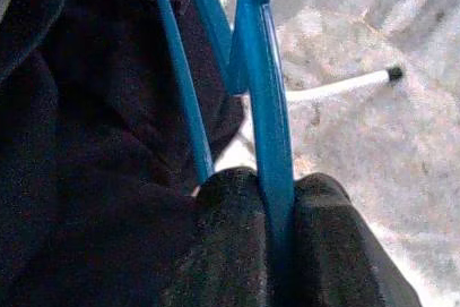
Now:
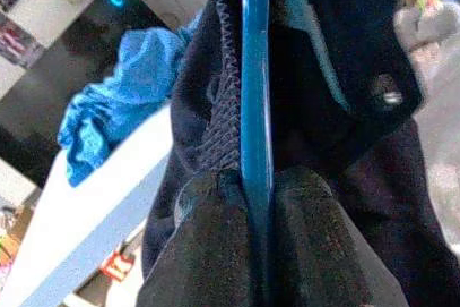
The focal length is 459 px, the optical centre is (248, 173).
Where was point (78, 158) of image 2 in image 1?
out of view
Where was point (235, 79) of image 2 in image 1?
moved
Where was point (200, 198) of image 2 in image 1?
on the gripper
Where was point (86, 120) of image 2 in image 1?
out of view
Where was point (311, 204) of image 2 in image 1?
on the gripper
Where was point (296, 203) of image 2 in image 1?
on the gripper
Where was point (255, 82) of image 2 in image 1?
moved
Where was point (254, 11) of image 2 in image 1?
moved
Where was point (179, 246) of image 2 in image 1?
on the gripper
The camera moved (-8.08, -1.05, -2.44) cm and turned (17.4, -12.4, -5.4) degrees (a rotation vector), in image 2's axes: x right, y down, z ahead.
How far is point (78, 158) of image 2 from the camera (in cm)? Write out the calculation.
Match in image 1: out of view, so can't triangulate
Depth ≈ 75.7 cm
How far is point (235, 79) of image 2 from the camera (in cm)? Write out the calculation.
Match in image 1: it moved, so can't triangulate
Depth ≈ 11.3 cm
